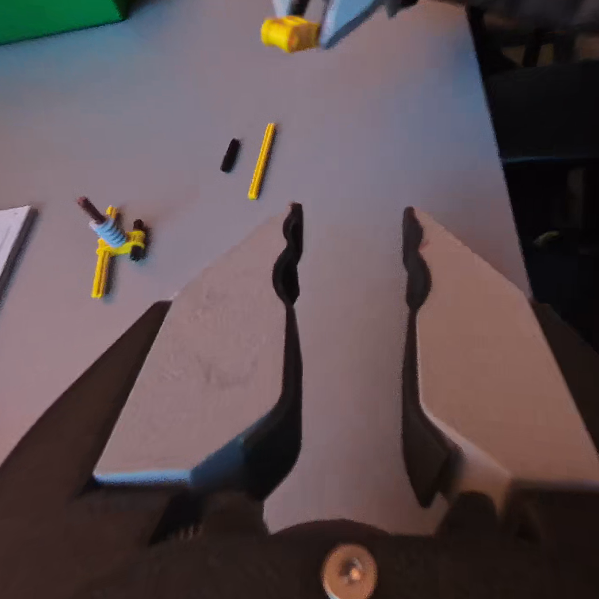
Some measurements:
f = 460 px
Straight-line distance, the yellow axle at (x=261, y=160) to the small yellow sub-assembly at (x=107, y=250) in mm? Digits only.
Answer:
93
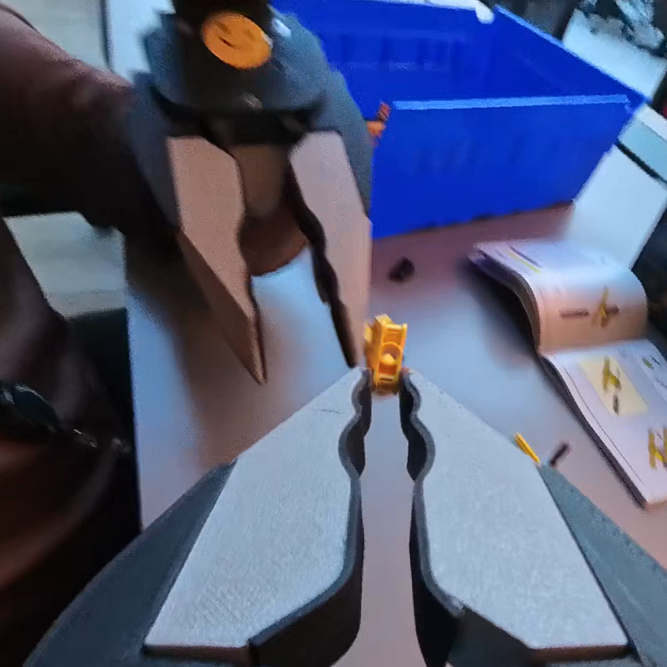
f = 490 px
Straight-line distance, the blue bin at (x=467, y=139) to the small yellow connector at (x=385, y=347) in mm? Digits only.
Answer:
279
